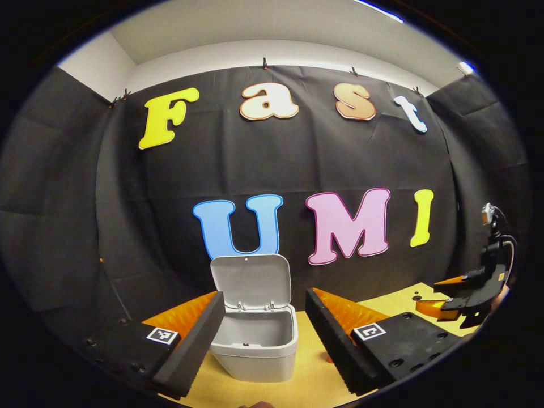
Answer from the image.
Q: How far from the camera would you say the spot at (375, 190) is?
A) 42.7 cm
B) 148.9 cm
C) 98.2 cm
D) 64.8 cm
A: D) 64.8 cm
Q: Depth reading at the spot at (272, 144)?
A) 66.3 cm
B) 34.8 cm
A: A) 66.3 cm
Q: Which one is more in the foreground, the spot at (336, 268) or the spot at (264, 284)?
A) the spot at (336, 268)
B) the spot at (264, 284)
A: B) the spot at (264, 284)
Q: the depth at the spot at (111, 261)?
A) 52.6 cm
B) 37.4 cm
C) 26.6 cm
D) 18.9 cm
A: A) 52.6 cm
